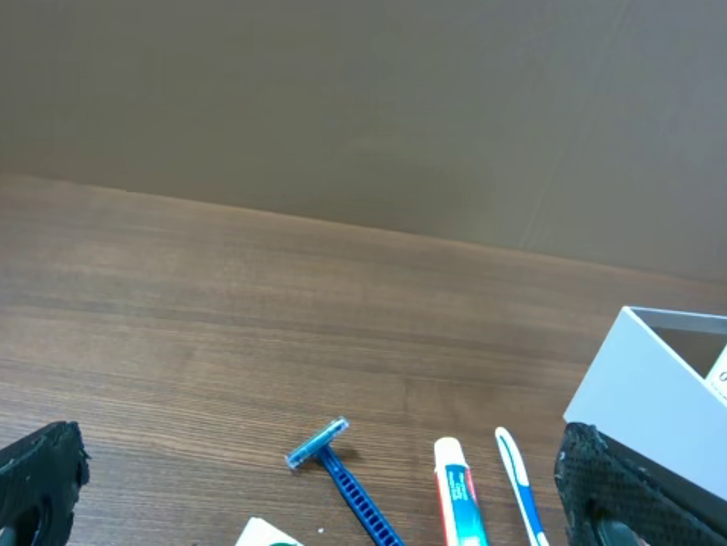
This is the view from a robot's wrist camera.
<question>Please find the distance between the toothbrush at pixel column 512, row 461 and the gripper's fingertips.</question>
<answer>Approx. 0.263 m</answer>
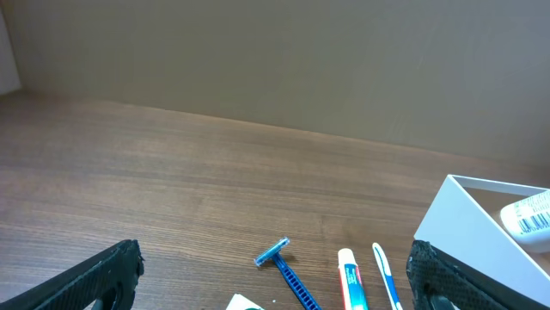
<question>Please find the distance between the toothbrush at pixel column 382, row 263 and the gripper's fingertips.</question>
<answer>Approx. 0.262 m</answer>
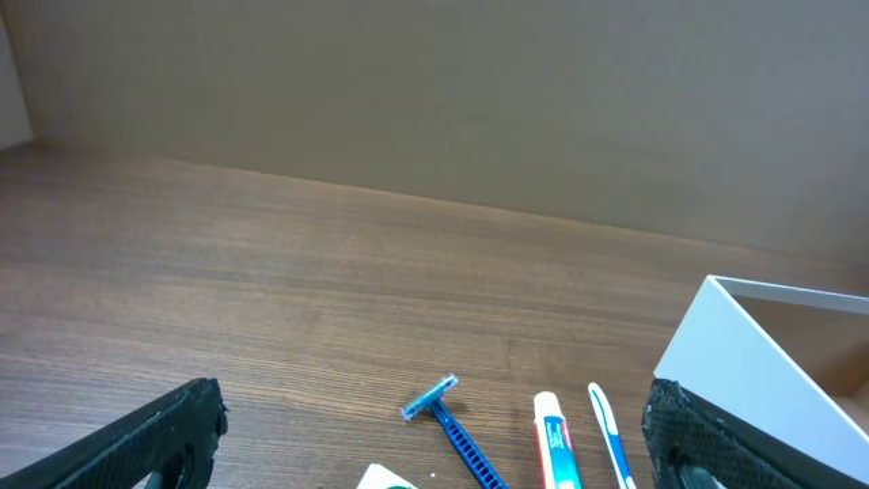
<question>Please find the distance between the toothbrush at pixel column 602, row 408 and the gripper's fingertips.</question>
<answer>Approx. 0.265 m</answer>
